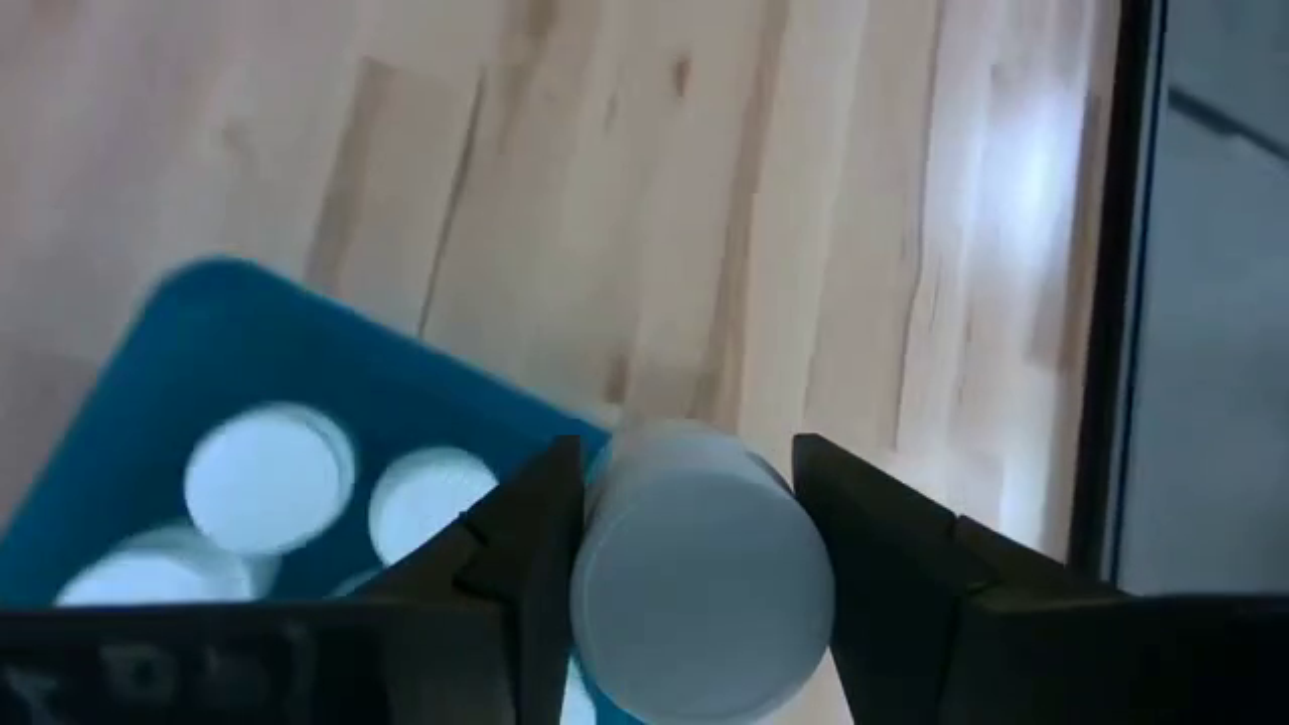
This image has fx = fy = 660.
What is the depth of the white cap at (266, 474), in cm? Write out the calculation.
True size ≈ 3.7 cm
Edges: (229, 419), (309, 538)
Apparent size = √((309 − 229)² + (538 − 419)²) = 143 px
Depth = focal length × true size ÷ apparent size = 660 × 3.7 ÷ 143 = 17.1 cm
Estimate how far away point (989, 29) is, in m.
0.379
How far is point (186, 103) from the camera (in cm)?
23.5
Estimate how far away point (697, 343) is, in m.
0.301
